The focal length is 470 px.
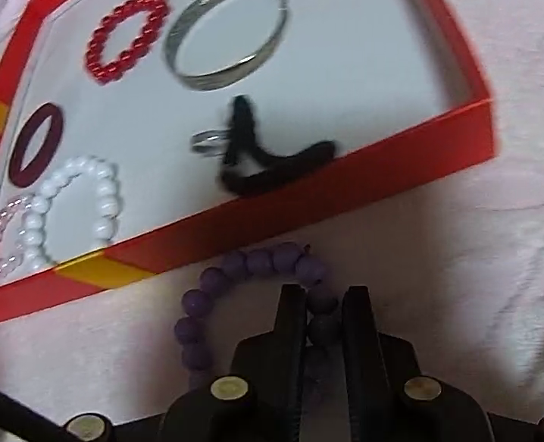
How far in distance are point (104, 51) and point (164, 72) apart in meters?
0.07

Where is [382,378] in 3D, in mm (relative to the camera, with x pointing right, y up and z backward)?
(20, -31, -84)

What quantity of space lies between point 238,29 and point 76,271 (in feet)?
0.41

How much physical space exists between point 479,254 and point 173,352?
10.4 centimetres

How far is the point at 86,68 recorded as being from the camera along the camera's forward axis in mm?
247

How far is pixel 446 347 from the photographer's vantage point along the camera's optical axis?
115 millimetres

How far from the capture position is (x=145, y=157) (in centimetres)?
19.5

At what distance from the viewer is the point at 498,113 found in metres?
0.14

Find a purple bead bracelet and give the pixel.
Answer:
(234, 267)

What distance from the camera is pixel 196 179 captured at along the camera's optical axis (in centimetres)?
17.6

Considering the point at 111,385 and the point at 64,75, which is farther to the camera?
the point at 64,75

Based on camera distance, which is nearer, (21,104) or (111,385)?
(111,385)

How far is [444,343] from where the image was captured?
0.12 metres

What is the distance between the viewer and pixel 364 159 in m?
0.12

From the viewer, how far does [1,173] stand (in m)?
0.26

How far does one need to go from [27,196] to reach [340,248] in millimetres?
181

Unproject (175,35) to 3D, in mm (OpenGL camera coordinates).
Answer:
(-50, 91, -215)

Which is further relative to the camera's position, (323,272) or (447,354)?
(323,272)
